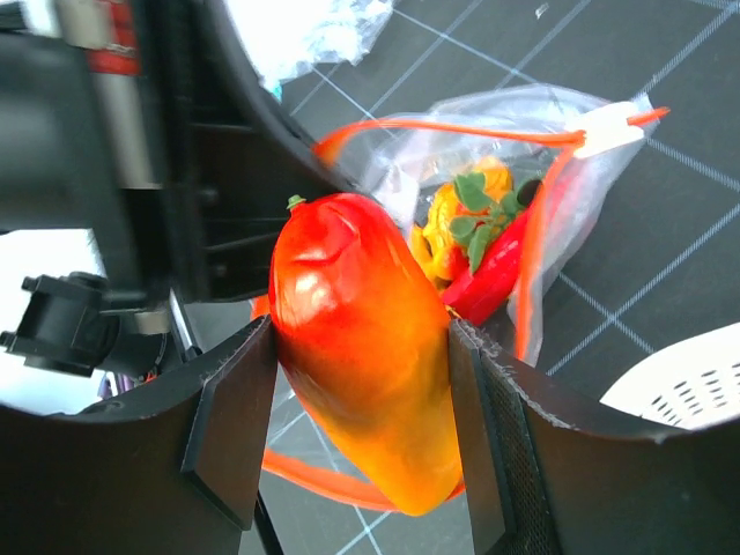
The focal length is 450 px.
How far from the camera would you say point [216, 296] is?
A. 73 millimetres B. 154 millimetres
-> B. 154 millimetres
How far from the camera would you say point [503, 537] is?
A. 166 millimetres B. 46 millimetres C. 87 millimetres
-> C. 87 millimetres
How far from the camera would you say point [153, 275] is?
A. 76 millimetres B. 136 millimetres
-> B. 136 millimetres
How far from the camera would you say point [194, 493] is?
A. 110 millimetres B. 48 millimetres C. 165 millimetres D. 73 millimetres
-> D. 73 millimetres
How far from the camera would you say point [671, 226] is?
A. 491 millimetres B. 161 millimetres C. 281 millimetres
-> C. 281 millimetres
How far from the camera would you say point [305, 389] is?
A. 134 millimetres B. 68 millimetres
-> A. 134 millimetres
